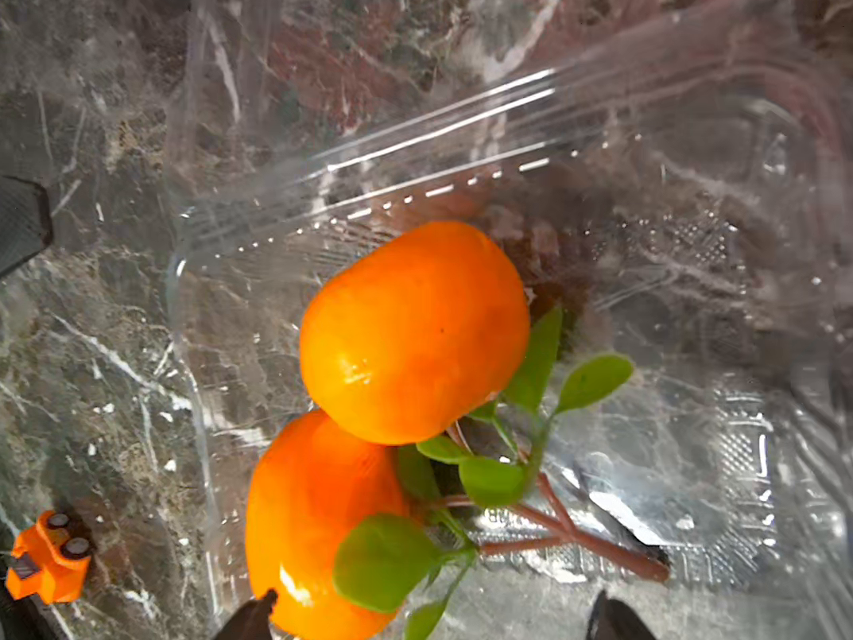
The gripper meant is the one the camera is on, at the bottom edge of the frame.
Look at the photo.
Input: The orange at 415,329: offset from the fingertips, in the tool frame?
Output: The TCP reaches the orange at 415,329 after a tool-frame translation of 3 millimeters to the left, 34 millimeters up and 42 millimeters forward.
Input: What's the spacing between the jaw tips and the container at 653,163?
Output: Distance from the claw tips to the container at 653,163 is estimated at 121 millimeters.
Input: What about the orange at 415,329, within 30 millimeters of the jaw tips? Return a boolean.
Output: False
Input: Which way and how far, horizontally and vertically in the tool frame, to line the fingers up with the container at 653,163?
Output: To center the container at 653,163 on the tool axis, the gripper moves 61 millimeters to the right and 59 millimeters up.
